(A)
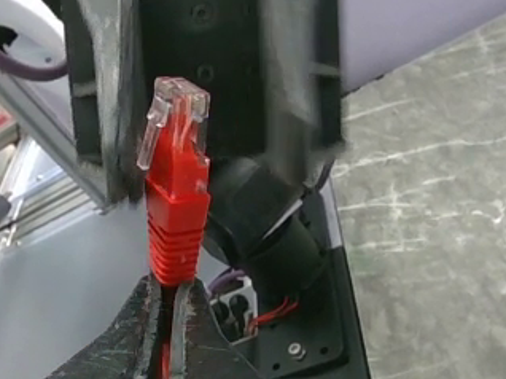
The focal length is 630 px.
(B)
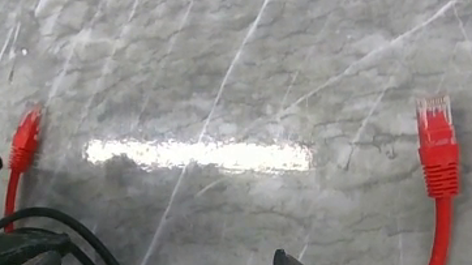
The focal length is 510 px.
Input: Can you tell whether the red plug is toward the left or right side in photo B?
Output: right
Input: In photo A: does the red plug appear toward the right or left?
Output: left
